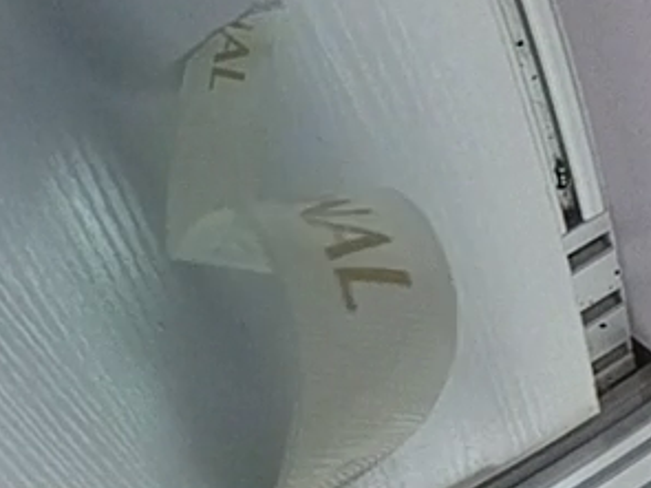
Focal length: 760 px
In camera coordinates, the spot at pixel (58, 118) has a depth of 19.5 centimeters.
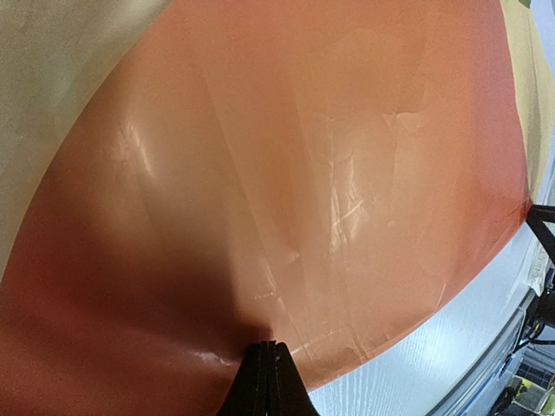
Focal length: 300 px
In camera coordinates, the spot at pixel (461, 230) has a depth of 15.6 centimeters.
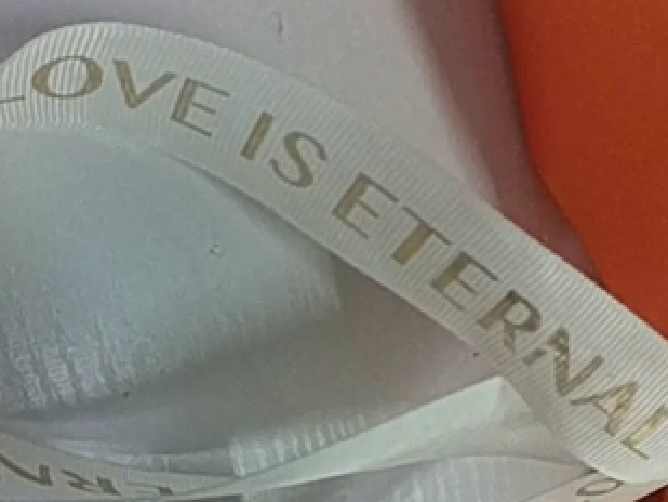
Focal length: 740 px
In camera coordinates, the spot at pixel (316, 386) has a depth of 12.9 centimeters.
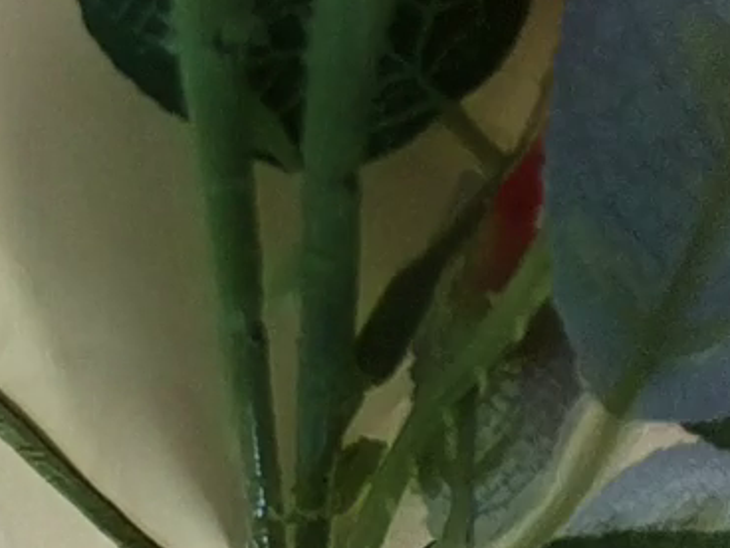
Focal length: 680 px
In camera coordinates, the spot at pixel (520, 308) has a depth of 6.5 centimeters.
